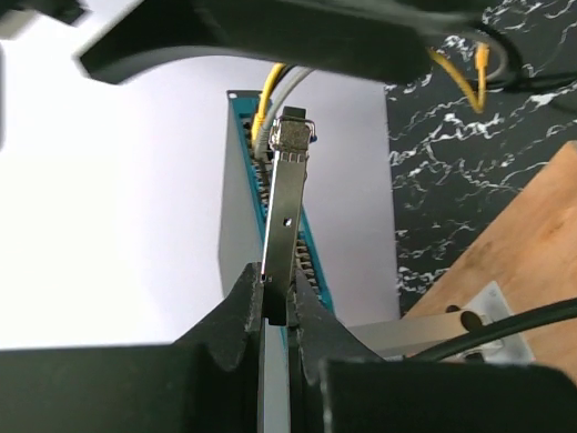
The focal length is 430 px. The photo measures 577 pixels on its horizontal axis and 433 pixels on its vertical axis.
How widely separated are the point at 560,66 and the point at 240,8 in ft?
1.411

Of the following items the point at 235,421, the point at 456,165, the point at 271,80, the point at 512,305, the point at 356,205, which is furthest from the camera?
the point at 356,205

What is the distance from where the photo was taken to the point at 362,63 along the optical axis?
0.134 m

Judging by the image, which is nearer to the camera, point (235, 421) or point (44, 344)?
point (235, 421)

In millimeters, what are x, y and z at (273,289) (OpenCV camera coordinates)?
(-4, 20, 119)

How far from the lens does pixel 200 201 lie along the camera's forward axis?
0.704 m

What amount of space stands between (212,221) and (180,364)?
2.222 ft

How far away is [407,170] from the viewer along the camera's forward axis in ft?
2.406

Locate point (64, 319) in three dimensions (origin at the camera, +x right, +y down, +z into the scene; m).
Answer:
(-0.334, 0.153, 0.638)

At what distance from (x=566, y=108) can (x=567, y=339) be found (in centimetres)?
22.9

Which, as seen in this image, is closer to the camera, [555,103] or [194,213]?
[555,103]

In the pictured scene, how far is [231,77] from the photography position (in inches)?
29.00

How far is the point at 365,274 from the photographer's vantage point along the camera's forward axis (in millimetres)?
769

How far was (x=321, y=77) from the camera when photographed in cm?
78.6

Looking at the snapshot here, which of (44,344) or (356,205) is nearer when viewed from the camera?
(44,344)

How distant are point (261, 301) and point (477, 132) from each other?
535 millimetres

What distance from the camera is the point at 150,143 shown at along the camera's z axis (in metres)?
0.693

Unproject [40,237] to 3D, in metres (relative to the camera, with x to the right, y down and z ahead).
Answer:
(-0.373, 0.031, 0.641)

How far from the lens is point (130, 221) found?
26.56 inches

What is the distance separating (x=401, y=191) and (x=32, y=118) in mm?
607

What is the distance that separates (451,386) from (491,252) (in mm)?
544

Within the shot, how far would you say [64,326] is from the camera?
637mm

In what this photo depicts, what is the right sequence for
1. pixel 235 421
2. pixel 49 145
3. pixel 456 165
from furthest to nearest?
1. pixel 49 145
2. pixel 456 165
3. pixel 235 421
